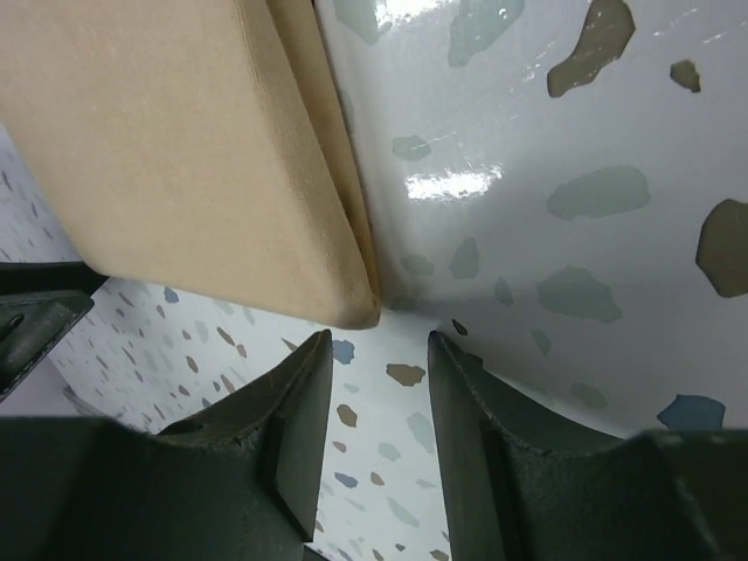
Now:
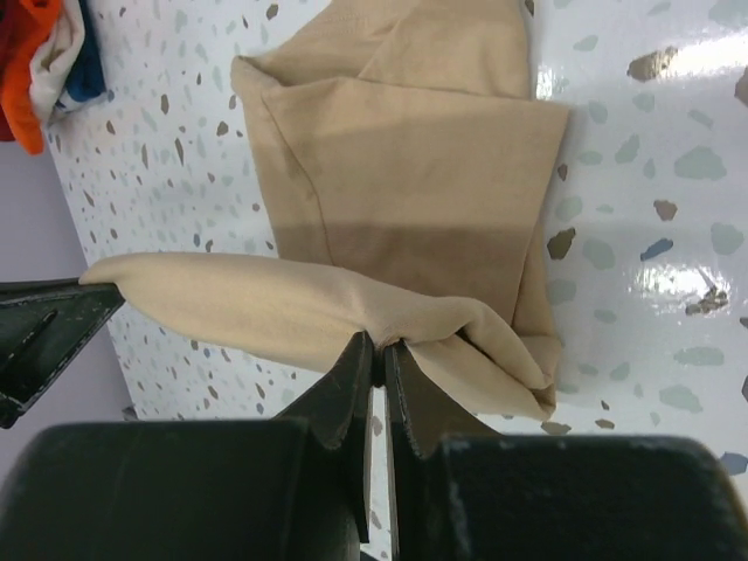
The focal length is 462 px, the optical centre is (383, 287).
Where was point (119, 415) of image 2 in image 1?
[60, 395]
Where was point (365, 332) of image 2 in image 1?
moved
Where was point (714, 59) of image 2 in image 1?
out of view
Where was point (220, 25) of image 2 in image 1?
out of view
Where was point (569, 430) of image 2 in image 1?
on the gripper
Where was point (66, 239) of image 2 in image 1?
out of view
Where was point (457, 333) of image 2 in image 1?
moved
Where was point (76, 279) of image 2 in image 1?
moved
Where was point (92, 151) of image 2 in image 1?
out of view
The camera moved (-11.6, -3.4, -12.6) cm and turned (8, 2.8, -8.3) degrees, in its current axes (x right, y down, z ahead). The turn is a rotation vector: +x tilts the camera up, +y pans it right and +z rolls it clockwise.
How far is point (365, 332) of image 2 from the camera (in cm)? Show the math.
In image 1: it moved, so can't triangulate
Depth ≈ 14.4 cm
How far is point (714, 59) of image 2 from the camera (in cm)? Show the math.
In image 1: out of view, so can't triangulate
Depth ≈ 18.8 cm
